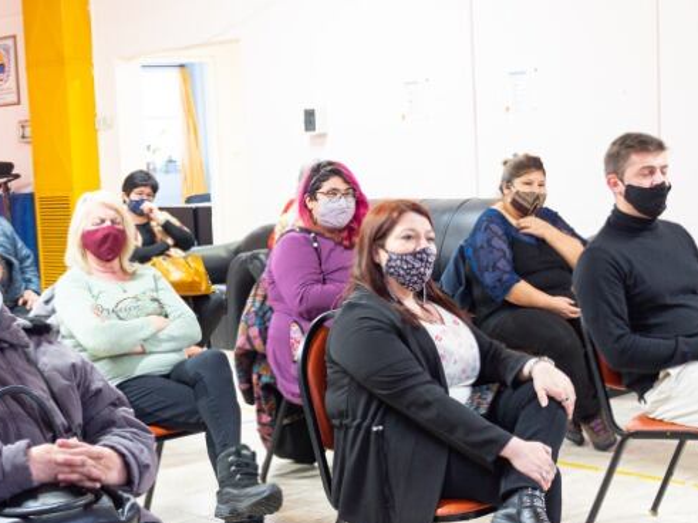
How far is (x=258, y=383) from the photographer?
5.10m

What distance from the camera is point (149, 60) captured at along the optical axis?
11.1m

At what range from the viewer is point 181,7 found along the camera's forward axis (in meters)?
10.5

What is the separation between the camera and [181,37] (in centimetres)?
1055

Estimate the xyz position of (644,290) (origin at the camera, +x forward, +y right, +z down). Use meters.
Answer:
(4.49, 0.87, 0.09)

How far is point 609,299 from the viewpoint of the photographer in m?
4.43

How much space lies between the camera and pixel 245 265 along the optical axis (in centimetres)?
658

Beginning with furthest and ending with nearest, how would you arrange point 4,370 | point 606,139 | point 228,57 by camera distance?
point 228,57 → point 606,139 → point 4,370

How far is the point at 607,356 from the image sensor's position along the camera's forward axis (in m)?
4.43

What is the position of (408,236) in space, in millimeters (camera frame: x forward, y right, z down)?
(3730, 147, -61)

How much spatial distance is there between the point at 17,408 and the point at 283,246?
2.01 m

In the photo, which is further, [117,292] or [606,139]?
[606,139]

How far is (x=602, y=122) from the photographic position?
7.95m

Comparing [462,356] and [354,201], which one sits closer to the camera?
[462,356]

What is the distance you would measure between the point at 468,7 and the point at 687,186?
1.72 m

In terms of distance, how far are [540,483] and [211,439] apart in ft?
5.18

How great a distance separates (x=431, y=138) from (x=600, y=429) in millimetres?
3095

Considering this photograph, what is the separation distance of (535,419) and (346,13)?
586cm

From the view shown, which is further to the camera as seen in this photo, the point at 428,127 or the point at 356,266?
the point at 428,127

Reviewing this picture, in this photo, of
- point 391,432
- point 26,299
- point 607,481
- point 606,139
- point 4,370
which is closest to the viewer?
point 4,370

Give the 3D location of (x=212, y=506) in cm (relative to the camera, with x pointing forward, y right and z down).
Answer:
(529, -49, 89)

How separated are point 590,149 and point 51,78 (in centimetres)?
529

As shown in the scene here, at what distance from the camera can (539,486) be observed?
352cm
